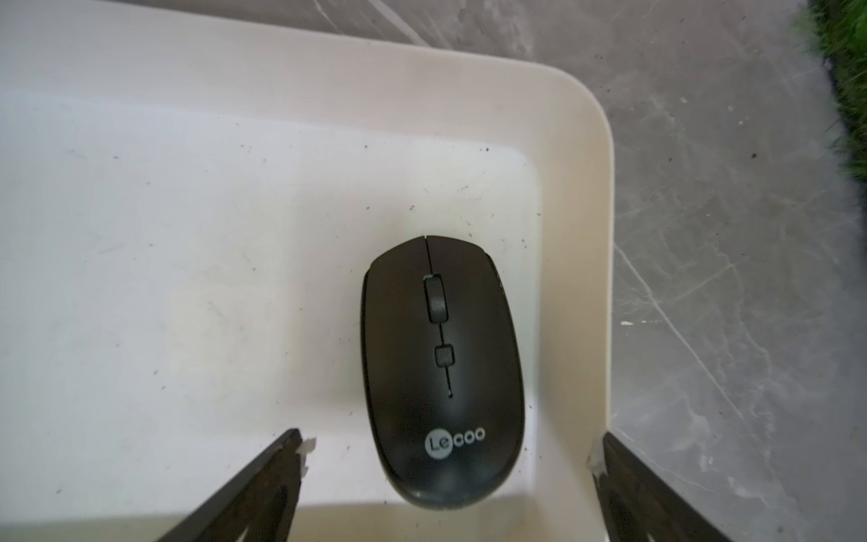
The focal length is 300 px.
Compute the displacement from the fingertips to the black mouse at pixel (444, 385) in the end-effector frame. Reply in plain English. Answer: Looks like 0.1 centimeters to the right, 1.0 centimeters up and 1.4 centimeters forward.
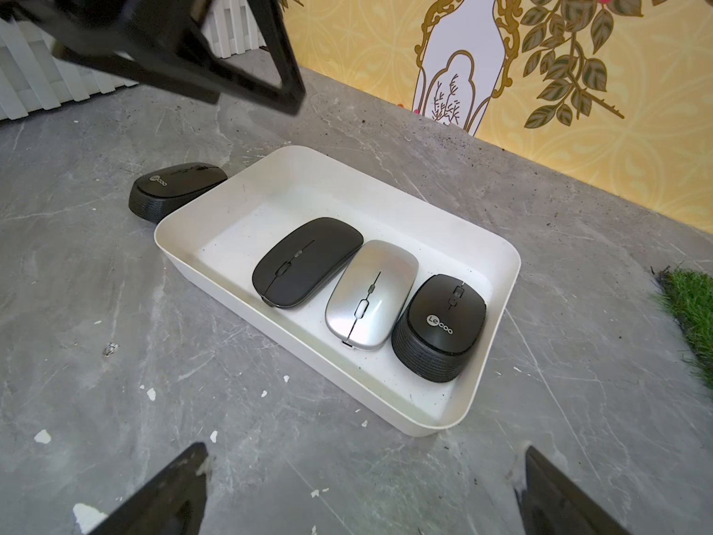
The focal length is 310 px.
Compute the displacement from the fingertips to the small white scrap at pixel (87, 516) in the end-effector frame. Reply in plain English. Answer: Looks like 14.6 centimeters to the left, 9.7 centimeters down and 3.6 centimeters forward.
